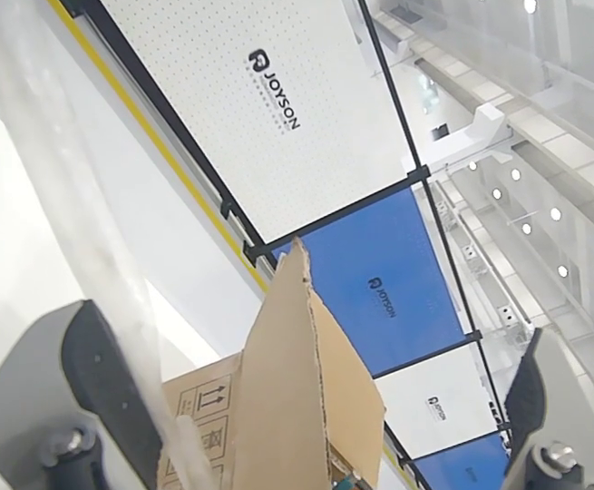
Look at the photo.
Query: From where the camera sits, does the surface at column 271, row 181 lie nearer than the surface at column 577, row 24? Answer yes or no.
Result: Yes
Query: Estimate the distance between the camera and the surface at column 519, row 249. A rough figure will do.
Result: 970 cm
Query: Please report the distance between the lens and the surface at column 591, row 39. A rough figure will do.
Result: 760 cm
